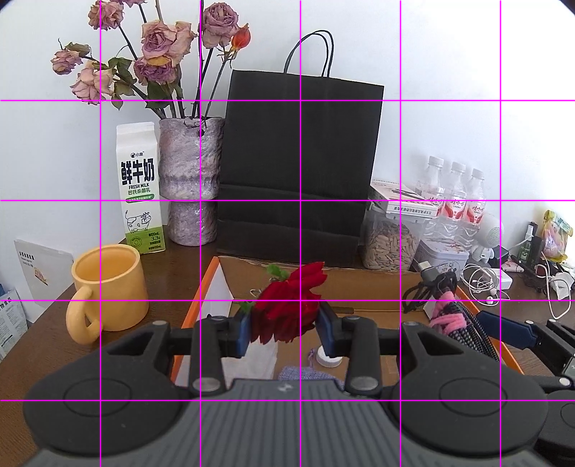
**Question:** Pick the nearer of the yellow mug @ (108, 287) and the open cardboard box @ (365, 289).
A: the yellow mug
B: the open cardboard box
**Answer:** A: the yellow mug

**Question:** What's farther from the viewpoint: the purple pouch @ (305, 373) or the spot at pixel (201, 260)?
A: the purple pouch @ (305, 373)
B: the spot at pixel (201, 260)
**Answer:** B: the spot at pixel (201, 260)

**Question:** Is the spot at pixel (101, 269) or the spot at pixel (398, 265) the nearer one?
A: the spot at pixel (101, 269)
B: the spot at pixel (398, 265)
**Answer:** A: the spot at pixel (101, 269)

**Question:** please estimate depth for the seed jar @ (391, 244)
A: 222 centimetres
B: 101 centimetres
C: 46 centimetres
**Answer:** C: 46 centimetres

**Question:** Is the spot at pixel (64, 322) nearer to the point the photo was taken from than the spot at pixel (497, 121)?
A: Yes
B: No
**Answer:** A: Yes

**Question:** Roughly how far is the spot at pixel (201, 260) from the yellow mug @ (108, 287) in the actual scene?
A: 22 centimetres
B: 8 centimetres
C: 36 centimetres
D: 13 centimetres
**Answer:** A: 22 centimetres

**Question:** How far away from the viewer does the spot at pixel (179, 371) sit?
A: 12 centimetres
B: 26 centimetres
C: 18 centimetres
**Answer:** C: 18 centimetres

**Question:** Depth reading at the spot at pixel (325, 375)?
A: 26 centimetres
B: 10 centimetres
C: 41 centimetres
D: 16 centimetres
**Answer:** A: 26 centimetres

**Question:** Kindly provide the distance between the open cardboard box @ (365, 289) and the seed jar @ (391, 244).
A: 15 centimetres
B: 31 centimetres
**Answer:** A: 15 centimetres

